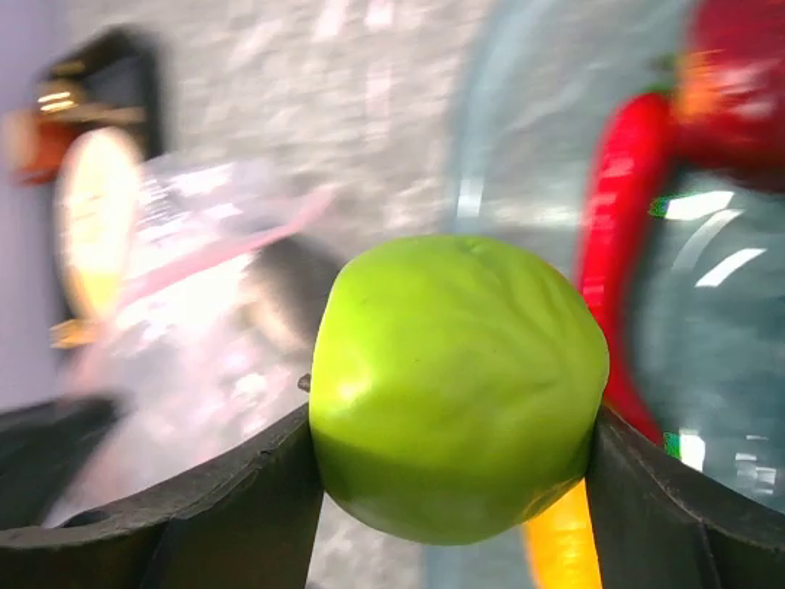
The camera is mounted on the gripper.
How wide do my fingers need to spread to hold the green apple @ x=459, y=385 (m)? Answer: 0.064
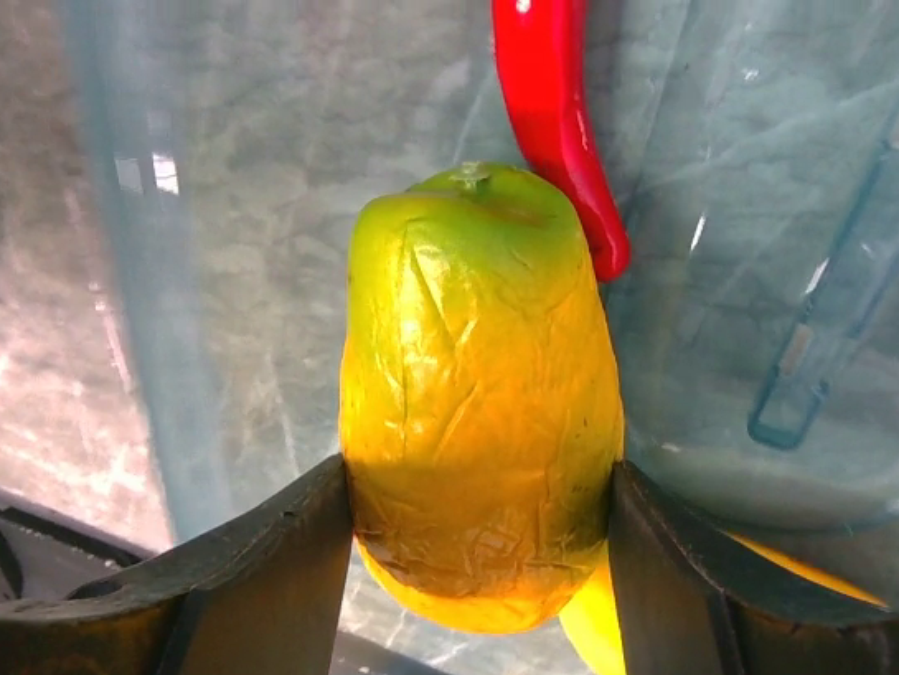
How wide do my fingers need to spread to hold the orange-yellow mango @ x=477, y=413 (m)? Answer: 0.057
